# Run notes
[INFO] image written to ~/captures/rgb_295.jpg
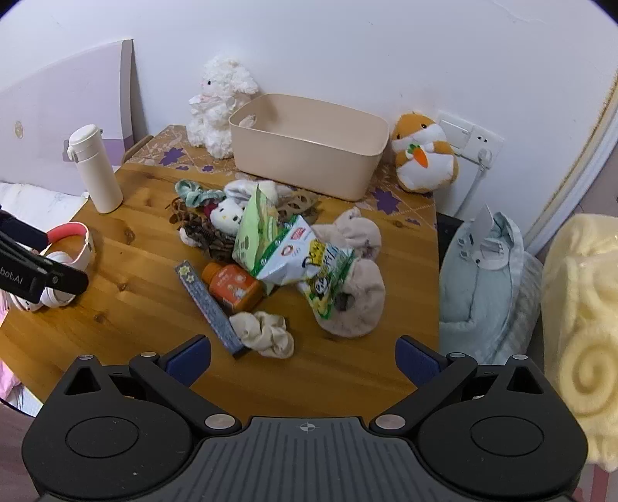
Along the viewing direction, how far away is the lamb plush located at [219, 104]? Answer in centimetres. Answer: 51.0 centimetres.
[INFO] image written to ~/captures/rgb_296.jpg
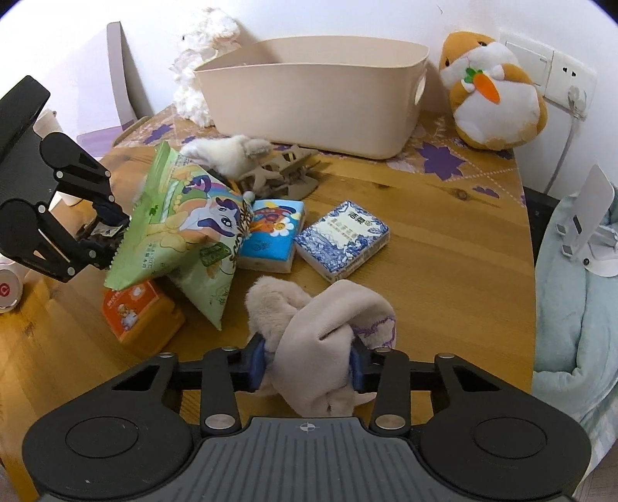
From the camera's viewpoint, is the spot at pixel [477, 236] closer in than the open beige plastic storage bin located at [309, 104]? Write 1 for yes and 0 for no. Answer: 1
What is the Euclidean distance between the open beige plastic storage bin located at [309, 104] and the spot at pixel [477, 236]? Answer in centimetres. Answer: 21.9 centimetres.
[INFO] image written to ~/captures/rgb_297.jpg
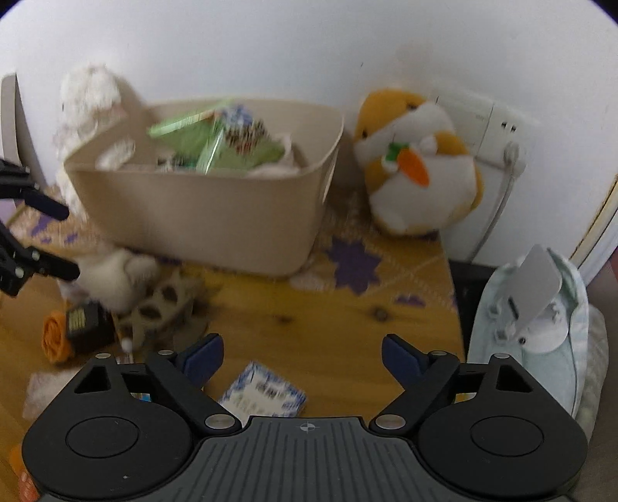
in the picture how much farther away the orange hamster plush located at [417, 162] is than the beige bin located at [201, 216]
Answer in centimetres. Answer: 4.3 centimetres.
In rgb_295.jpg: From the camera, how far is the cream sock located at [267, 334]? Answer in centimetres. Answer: 33.2 centimetres.
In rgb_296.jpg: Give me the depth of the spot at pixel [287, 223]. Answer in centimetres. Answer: 23.3 centimetres.
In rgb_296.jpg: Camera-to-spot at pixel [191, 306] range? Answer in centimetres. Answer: 22.5 centimetres.
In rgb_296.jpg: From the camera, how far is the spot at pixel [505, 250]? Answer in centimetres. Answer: 22.4 centimetres.
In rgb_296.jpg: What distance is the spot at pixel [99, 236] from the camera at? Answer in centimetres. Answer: 21.7 centimetres.
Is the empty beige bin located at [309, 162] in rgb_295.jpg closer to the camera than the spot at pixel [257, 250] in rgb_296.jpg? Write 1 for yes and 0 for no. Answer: 0
